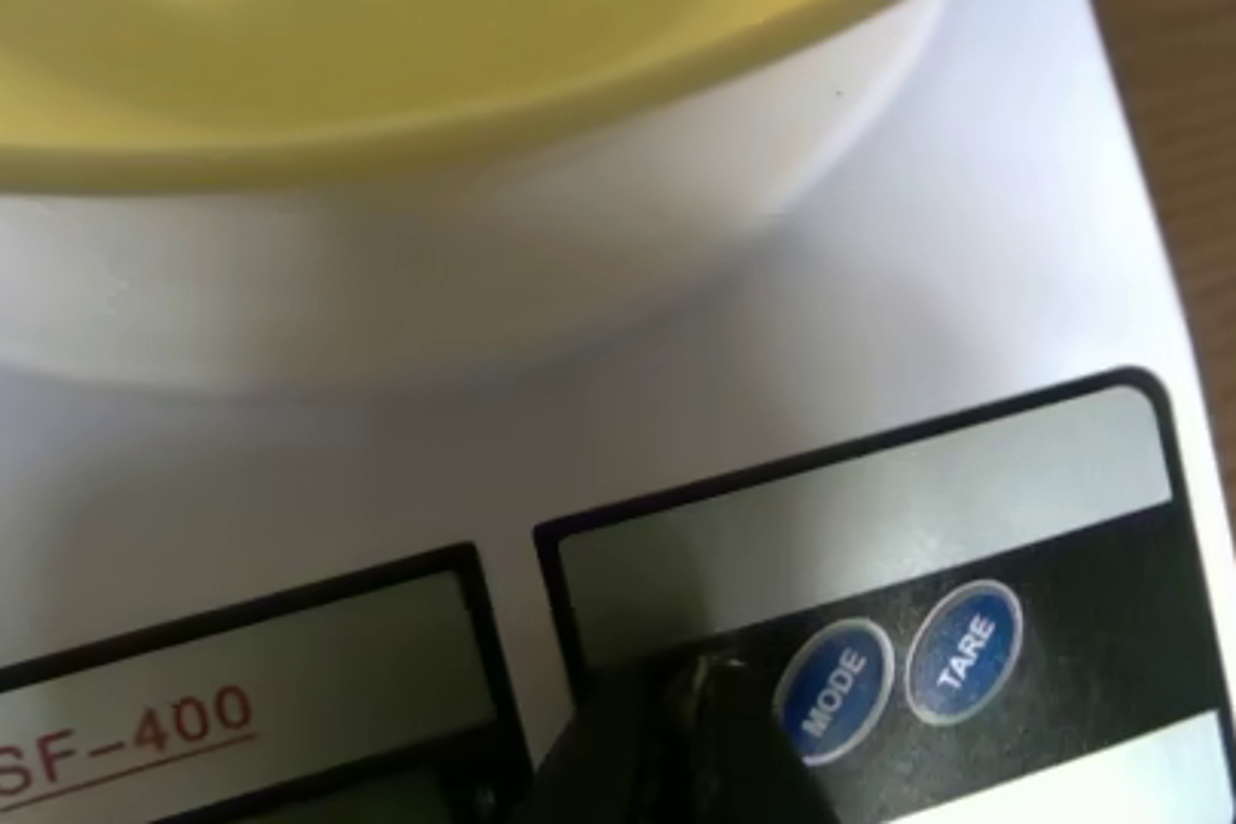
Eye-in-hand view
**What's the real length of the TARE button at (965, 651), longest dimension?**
~1.6 centimeters.

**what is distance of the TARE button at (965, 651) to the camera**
~10.2 centimeters.

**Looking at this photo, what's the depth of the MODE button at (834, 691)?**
~9.9 centimeters.

